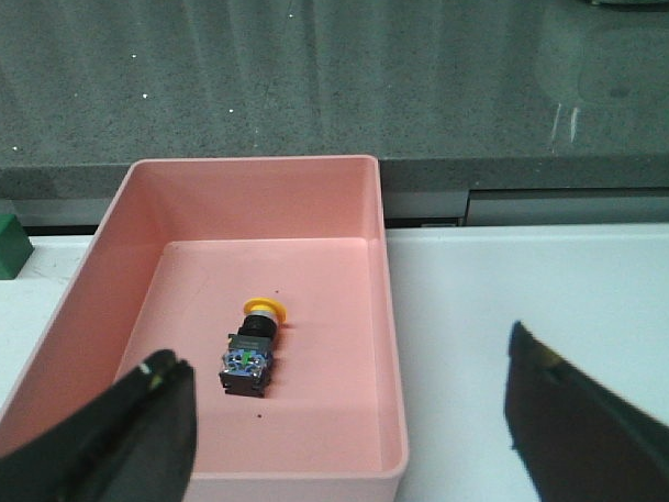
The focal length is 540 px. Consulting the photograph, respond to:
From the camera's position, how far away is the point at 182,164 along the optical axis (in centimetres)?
51.9

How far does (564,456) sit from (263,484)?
0.240 metres

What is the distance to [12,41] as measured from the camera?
0.740m

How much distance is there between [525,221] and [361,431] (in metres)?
0.314

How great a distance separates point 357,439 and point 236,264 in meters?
0.226

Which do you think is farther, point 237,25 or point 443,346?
point 237,25

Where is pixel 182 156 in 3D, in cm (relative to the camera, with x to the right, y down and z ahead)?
(-15.1, -9.4, 53.9)

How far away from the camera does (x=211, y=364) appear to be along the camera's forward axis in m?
0.467

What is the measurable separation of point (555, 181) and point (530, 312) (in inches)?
5.54

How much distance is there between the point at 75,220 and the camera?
0.601 m

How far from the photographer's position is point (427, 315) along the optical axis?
1.642 feet

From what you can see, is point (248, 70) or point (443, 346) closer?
point (443, 346)

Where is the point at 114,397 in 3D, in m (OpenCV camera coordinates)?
(-0.037, 0.025, 0.093)

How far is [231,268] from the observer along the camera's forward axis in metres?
0.550

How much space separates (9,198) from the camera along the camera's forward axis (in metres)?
0.573

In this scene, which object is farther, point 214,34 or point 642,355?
point 214,34

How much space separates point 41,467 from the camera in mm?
73

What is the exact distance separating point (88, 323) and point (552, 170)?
0.441 metres

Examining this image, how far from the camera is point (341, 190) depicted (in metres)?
0.539

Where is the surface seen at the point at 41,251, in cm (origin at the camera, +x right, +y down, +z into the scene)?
(-31.0, 0.0, 57.8)

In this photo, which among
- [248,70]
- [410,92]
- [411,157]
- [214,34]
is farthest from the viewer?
[214,34]

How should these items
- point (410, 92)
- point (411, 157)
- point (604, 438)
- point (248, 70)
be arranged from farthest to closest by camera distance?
point (248, 70)
point (410, 92)
point (411, 157)
point (604, 438)

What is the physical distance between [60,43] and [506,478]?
74.2 cm
